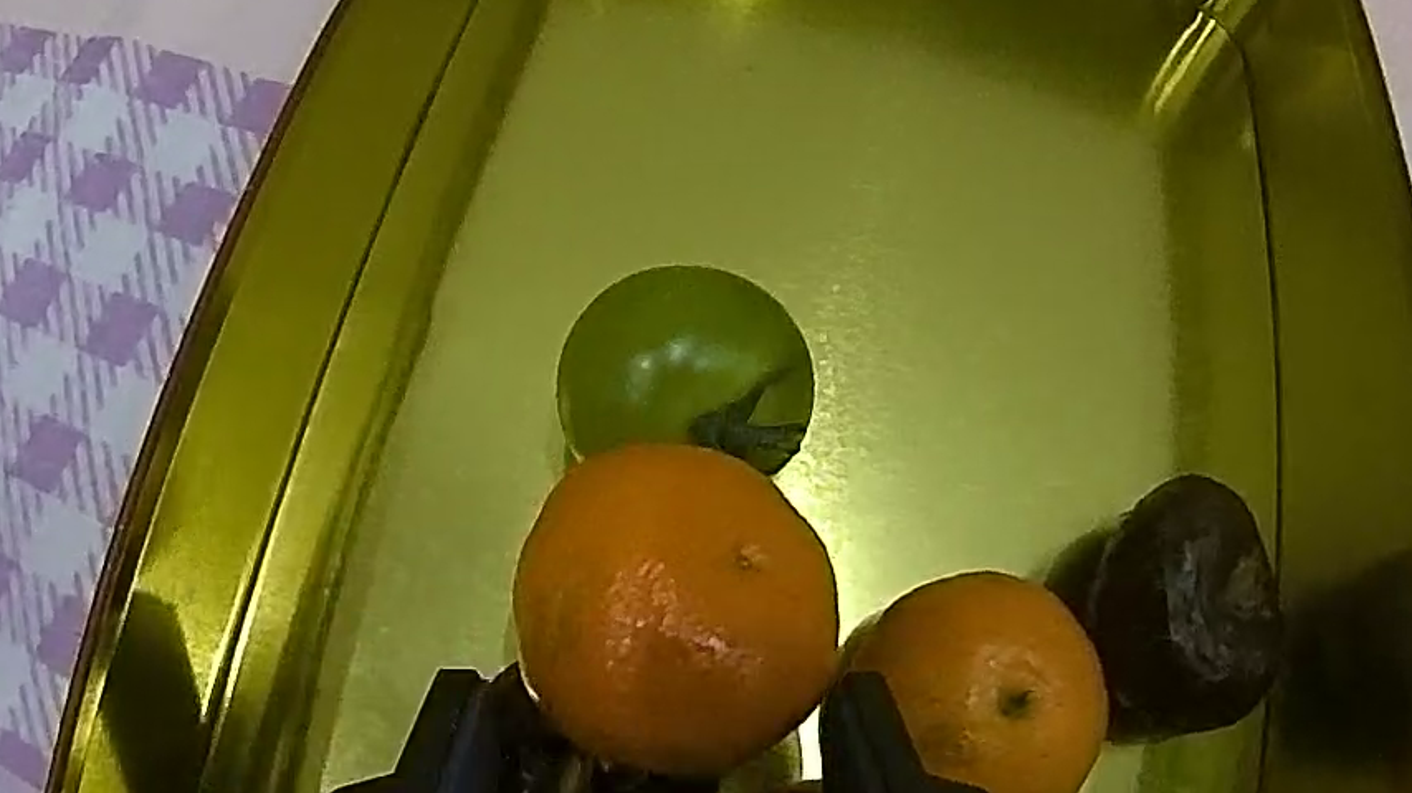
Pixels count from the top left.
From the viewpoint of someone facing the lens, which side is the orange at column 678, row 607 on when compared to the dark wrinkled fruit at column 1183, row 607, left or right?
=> right
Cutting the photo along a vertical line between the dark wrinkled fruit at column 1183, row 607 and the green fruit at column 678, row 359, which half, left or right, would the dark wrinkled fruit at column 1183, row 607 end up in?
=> right
